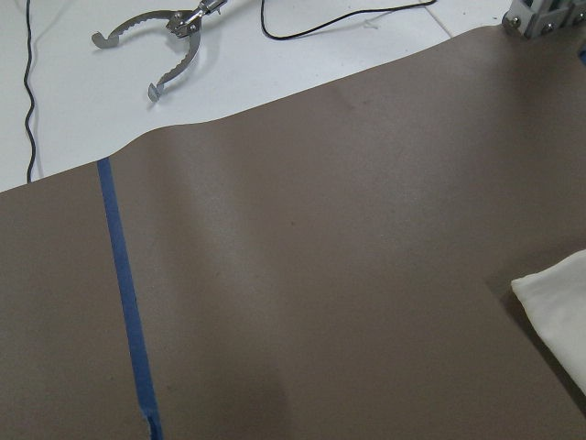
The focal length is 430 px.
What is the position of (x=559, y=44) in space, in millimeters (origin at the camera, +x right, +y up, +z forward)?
(228, 152, 362)

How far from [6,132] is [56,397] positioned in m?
0.390

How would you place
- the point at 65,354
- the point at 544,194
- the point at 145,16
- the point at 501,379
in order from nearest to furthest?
the point at 501,379, the point at 65,354, the point at 544,194, the point at 145,16

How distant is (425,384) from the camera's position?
0.797 ft

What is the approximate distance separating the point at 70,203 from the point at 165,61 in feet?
0.967

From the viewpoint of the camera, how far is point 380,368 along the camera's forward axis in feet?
0.818

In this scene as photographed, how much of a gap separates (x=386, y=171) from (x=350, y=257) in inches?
2.94

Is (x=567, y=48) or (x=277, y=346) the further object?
(x=567, y=48)

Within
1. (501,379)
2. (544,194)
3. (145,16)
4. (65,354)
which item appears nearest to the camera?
(501,379)

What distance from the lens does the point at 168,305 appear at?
0.278 metres

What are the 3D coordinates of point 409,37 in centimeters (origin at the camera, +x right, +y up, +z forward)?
(14.7, 23.4, 53.8)

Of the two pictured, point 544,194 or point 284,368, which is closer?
point 284,368

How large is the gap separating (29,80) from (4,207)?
0.309 meters

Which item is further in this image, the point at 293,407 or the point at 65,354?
the point at 65,354

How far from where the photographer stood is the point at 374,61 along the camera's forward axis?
52.2cm

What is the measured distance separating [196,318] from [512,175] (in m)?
0.241

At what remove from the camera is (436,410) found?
0.236 metres

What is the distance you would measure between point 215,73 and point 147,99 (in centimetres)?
8.8

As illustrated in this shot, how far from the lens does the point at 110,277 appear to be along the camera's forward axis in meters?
0.292

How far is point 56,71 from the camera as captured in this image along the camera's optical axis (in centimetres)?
55.7

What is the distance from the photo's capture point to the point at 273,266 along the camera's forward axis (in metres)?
0.286

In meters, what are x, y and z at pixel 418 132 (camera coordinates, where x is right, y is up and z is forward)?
(0.097, 0.070, 0.330)

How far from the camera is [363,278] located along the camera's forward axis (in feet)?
0.908
